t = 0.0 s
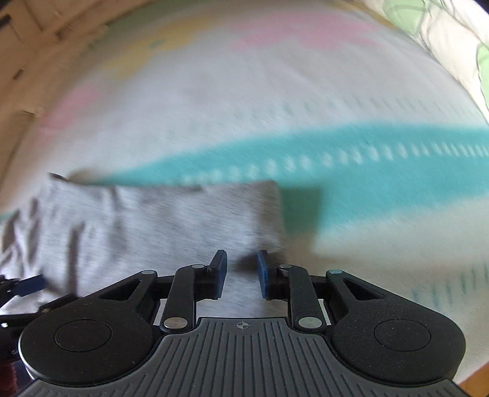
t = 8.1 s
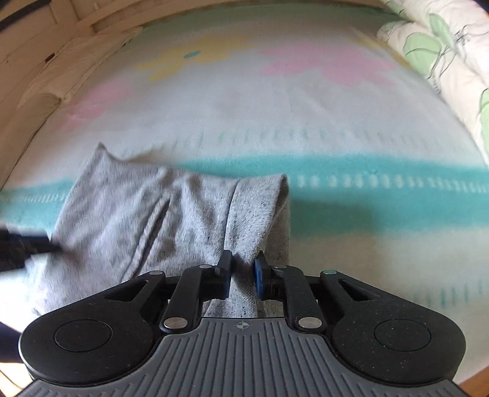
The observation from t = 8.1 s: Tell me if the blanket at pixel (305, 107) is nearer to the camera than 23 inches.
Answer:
Yes.
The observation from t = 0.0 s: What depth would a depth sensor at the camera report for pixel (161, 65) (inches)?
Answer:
The depth is 16.4 inches.
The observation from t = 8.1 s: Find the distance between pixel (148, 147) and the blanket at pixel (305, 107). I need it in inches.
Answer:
I'd say 11.7 inches.
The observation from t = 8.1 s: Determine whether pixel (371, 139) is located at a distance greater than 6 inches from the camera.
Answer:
Yes.
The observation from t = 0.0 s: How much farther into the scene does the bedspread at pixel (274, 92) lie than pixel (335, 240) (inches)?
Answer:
The bedspread at pixel (274, 92) sits 3.8 inches further back.
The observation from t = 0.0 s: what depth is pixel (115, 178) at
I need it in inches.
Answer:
The camera is 11.2 inches from pixel (115, 178).
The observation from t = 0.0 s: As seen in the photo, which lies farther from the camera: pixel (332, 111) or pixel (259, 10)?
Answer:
The more distant is pixel (259, 10).
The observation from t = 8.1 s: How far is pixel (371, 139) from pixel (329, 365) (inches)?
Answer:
The distance is about 14.8 inches.
